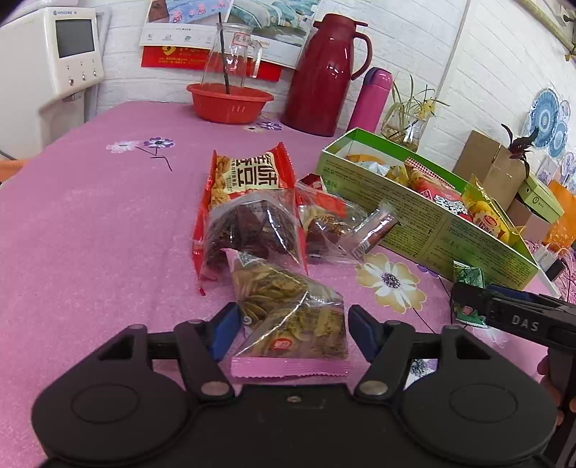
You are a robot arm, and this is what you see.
Distance (the green cardboard box at (425,220), the dark dried-fruit pack at (248,230)) ... 169 mm
Euclidean distance the pink flask at (371,97) to the red bean-snack bag at (248,176) ... 421 mm
the green cardboard box at (425,220)/the dark dried-fruit pack at (248,230) closer to camera ... The dark dried-fruit pack
the red bean-snack bag at (248,176) vs the red thermos at (324,72) nearer ... The red bean-snack bag
front-most of the surface at (131,113), the surface at (261,288) ... The surface at (261,288)
the pink flask at (371,97) z distance from camera ... 500 mm
